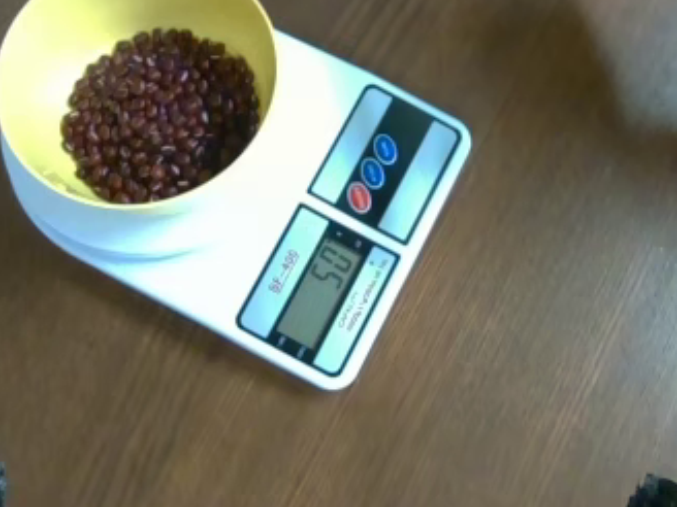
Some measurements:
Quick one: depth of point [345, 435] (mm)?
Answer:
321 millimeters
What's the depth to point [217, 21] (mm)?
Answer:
317 millimeters
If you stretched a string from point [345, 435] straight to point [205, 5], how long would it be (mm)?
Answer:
214 millimeters
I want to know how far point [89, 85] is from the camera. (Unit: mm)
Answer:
318 millimeters
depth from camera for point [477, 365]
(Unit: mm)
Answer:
330 millimeters
